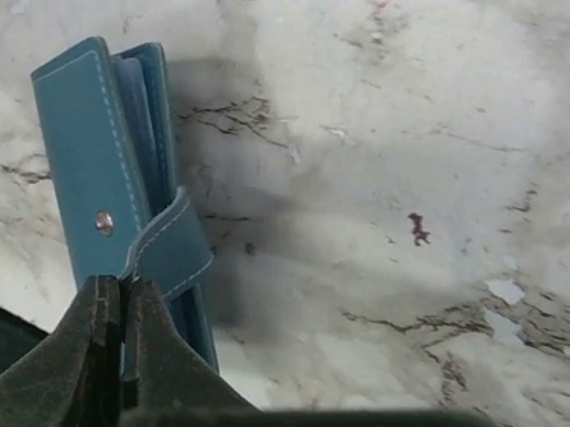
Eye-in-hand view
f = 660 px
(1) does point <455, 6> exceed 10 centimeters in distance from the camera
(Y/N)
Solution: Y
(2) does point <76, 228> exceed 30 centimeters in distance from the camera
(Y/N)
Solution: N
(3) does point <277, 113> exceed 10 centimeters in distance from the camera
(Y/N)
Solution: Y
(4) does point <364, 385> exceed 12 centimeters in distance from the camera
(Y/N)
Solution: Y
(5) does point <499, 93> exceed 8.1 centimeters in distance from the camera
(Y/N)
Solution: Y
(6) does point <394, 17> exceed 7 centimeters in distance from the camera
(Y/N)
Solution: Y
